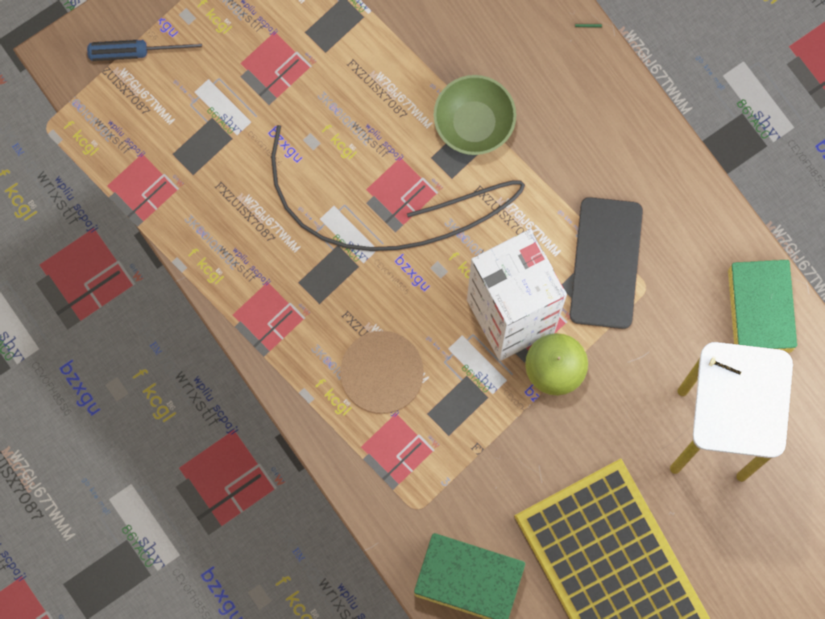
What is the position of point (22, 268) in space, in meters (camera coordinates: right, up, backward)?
(-0.585, 0.061, -3.392)

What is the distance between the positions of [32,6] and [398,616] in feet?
3.576

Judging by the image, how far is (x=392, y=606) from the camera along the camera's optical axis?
3.293 meters

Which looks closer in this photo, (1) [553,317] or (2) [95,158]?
(1) [553,317]

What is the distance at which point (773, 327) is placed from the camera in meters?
2.418

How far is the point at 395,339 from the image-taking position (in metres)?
2.446

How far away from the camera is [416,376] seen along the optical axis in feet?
8.000

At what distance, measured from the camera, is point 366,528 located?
2412 mm

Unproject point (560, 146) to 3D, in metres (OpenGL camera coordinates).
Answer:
(0.163, 0.180, -2.493)

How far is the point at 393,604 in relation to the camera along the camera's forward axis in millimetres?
3294

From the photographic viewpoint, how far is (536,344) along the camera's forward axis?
7.876ft

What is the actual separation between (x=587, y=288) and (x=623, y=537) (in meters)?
0.272

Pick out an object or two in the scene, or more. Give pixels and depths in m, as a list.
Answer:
- sponge [469, 578]: 2.361 m

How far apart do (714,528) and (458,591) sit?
0.286 m

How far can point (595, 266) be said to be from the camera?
8.061ft

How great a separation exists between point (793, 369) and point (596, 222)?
0.267 m
